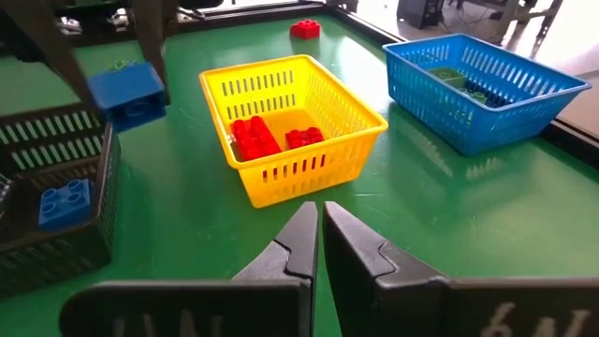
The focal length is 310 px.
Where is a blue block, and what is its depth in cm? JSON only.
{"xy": [127, 89], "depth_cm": 15.8}
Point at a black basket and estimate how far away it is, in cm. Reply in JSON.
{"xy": [59, 146], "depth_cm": 26.7}
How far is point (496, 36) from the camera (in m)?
2.754
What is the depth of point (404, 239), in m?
0.208
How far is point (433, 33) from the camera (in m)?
2.977
